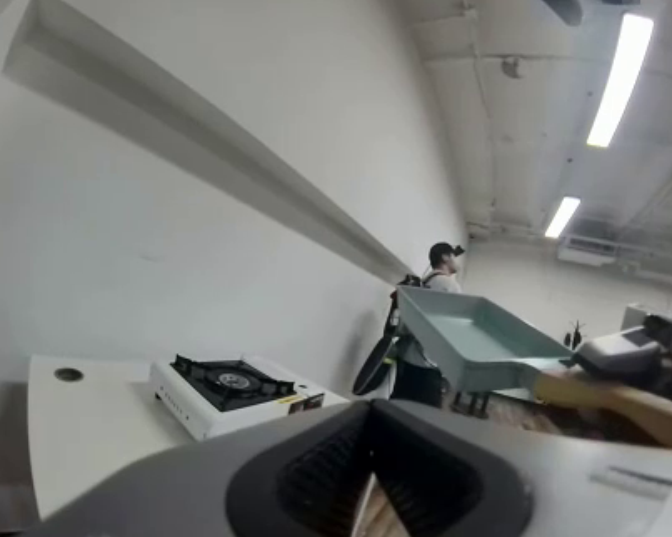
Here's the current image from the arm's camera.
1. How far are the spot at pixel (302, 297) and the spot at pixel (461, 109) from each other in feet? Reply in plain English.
The distance is about 7.9 ft.
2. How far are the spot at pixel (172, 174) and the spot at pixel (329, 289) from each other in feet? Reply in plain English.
The distance is about 3.3 ft.
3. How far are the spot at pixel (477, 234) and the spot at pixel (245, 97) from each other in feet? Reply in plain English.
The distance is about 16.8 ft.
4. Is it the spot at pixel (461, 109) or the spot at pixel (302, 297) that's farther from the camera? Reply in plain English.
The spot at pixel (461, 109) is the farther one.
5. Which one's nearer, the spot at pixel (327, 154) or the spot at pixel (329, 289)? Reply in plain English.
It's the spot at pixel (327, 154).
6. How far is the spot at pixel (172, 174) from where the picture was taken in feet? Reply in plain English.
2.3 ft, roughly.
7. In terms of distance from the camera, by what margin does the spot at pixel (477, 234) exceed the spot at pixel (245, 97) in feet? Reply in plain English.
Something like 13.2 ft.
